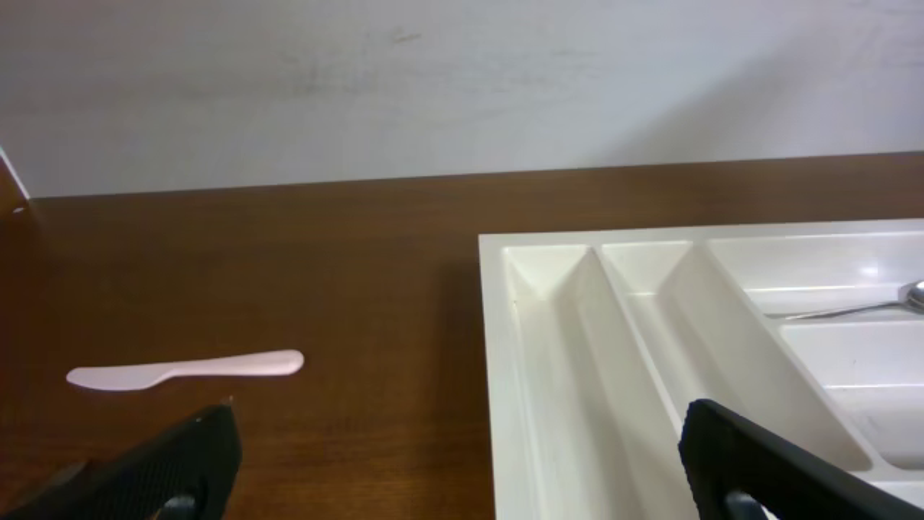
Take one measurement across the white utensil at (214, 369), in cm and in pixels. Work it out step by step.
Real size ≈ 17.0 cm
Edges: (70, 381), (301, 362)
Size in the image = √((301 − 70)² + (381 − 362)²) = 232 px
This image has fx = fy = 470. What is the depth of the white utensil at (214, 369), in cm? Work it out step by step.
Depth = focal length × real size / size in the image = 470 × 17.0 / 232 = 34.4 cm
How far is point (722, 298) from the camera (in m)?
0.315
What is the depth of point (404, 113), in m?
0.576
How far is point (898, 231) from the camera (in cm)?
36.7
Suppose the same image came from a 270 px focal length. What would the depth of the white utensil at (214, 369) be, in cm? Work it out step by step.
Depth = focal length × real size / size in the image = 270 × 17.0 / 232 = 19.8 cm
